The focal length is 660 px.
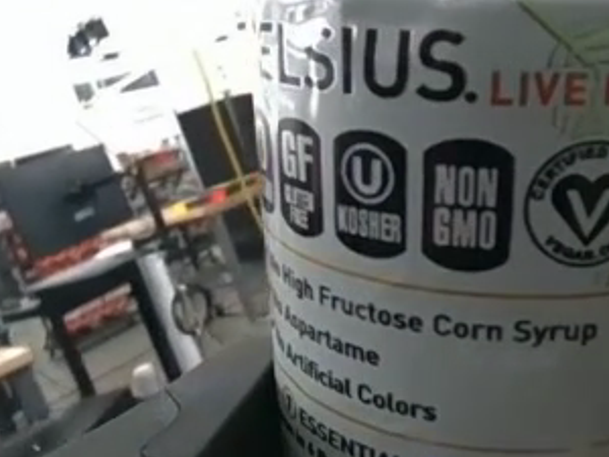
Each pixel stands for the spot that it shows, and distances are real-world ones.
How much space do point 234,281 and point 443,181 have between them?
170.33 inches

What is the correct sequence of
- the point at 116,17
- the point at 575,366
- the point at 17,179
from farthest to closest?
the point at 116,17
the point at 17,179
the point at 575,366

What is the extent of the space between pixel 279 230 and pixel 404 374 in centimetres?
2.0

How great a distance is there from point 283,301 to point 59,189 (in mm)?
3240

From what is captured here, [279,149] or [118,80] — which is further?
[118,80]

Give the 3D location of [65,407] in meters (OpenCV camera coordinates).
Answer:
(-0.907, 0.692, 2.726)

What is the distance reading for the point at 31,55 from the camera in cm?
449.0

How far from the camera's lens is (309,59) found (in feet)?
0.201

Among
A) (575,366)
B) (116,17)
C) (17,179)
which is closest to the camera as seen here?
(575,366)

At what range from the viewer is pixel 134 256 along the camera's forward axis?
332.0 cm

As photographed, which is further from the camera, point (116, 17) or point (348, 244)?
point (116, 17)

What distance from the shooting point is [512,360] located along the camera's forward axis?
5.9 cm

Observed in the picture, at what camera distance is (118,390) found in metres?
2.636

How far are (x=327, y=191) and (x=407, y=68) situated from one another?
1.5 centimetres

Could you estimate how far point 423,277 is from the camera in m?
0.059

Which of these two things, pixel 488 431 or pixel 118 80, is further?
pixel 118 80

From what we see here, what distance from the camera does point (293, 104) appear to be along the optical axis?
0.064m

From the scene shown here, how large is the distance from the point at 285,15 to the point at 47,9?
4.953 meters

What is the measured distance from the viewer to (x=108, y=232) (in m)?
3.322

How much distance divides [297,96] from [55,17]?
4.961 meters

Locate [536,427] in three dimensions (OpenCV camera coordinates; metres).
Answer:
(0.022, 0.019, 0.060)

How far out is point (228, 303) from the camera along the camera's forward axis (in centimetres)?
433.2

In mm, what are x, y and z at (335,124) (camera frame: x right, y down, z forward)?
(3, -9, 61)
